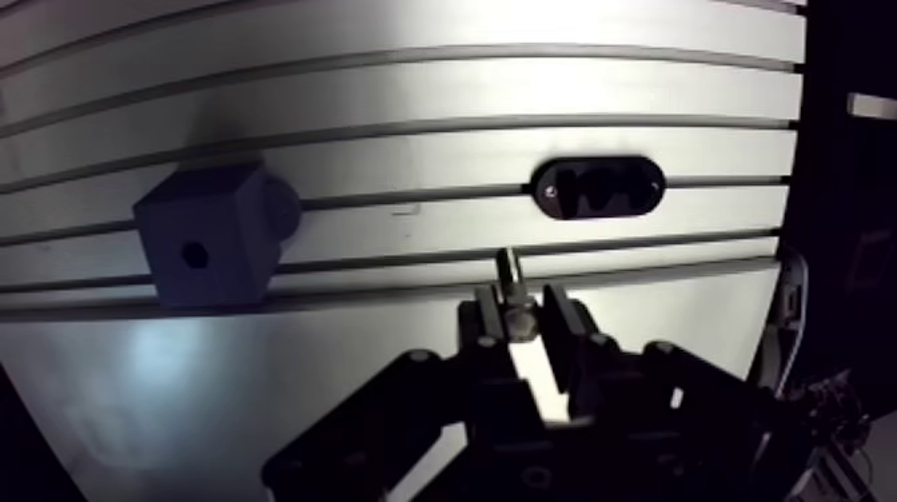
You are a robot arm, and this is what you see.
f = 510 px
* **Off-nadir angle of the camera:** 25 degrees
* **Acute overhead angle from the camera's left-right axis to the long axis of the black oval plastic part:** 2 degrees
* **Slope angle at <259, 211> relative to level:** 87 degrees
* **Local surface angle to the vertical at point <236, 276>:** 89 degrees
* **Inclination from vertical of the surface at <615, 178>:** 30 degrees
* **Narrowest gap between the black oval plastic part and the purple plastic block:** 16.4 centimetres
